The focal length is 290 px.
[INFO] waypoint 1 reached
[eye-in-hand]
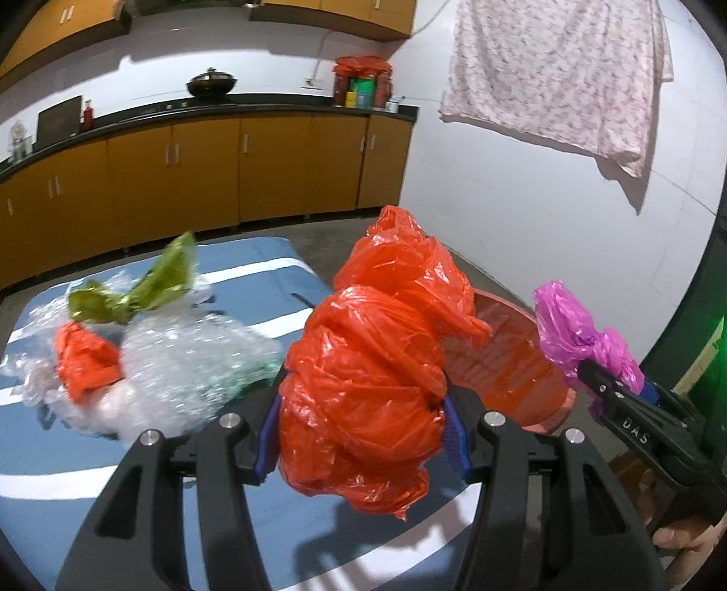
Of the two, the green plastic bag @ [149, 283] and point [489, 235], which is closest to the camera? The green plastic bag @ [149, 283].
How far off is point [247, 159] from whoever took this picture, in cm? 135.7 cm.
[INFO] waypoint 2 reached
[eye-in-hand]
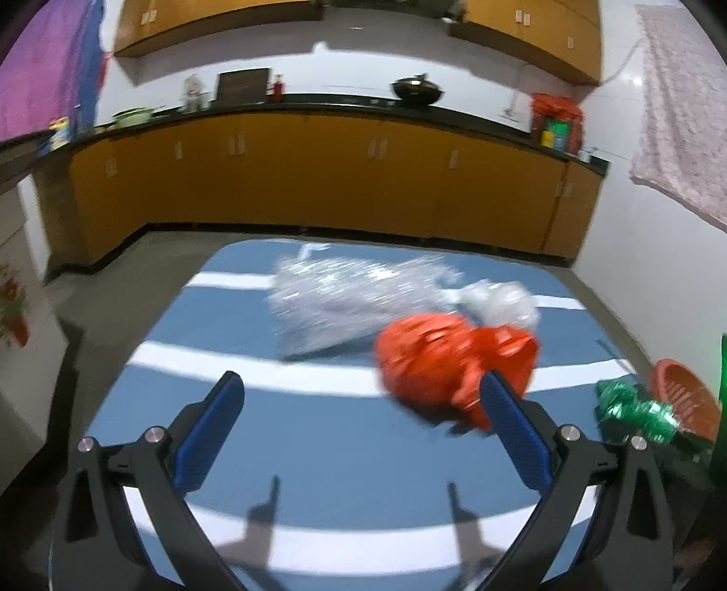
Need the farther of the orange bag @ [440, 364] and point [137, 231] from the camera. Point [137, 231].
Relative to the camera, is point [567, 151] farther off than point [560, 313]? Yep.
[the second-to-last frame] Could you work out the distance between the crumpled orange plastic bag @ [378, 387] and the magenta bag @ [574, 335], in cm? 18.3 cm.
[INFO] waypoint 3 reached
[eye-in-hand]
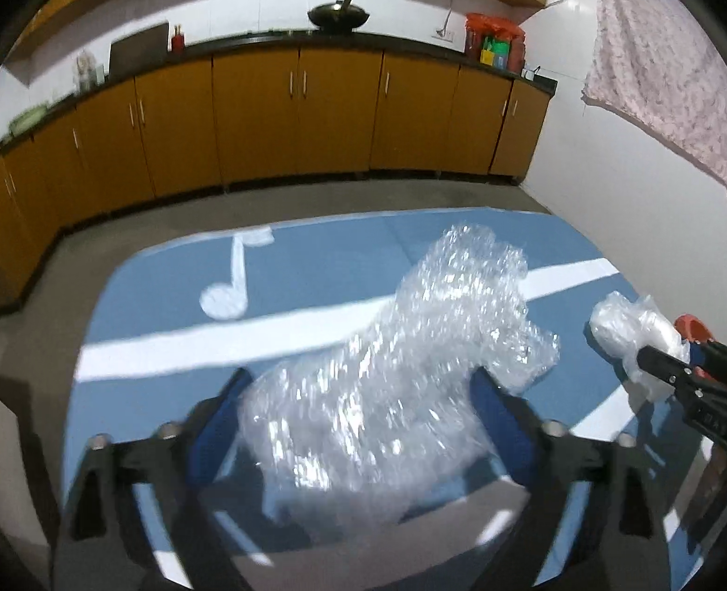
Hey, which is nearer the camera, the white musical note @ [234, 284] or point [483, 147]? The white musical note @ [234, 284].
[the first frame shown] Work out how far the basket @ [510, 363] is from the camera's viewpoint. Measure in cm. 43.7 cm.
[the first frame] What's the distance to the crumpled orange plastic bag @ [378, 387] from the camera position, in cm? 8.7 cm.
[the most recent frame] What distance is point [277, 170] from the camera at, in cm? 126.3 cm.
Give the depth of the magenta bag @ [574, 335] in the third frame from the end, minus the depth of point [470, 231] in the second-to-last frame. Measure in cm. -142.2 cm.
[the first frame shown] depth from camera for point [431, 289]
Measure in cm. 11.0 cm.
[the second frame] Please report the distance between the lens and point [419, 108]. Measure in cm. 142.8 cm.
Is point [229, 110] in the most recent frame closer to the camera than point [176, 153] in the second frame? Yep.
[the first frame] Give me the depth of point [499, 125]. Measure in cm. 121.7 cm.
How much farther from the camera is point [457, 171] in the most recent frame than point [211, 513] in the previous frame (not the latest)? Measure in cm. 143.1 cm.
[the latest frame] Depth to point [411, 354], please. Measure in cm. 13.1 cm.
